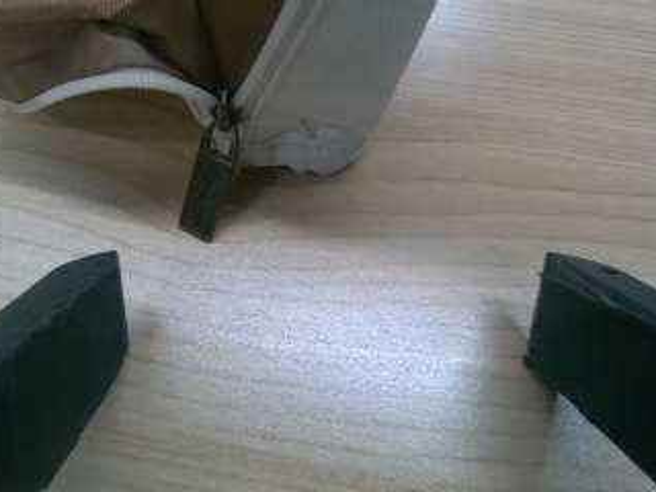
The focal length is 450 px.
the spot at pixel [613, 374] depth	7.2 cm
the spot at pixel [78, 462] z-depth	8.4 cm
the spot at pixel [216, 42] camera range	8.6 cm
